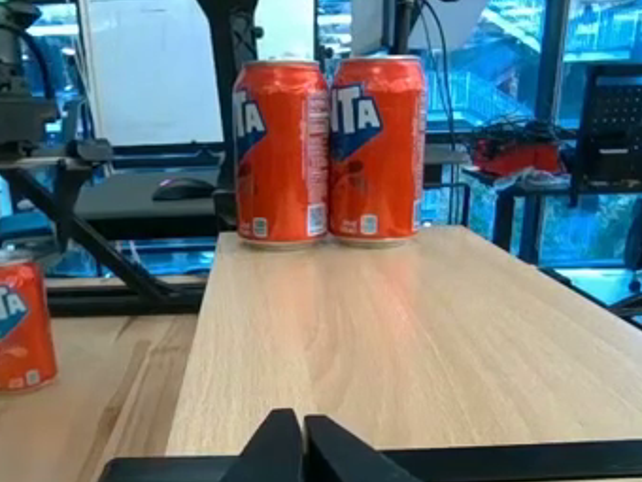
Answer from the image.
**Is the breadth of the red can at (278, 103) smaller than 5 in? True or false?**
True.

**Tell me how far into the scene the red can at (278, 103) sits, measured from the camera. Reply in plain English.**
Close to 15.3 in.

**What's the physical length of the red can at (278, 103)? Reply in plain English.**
Somewhere around 4.7 in.

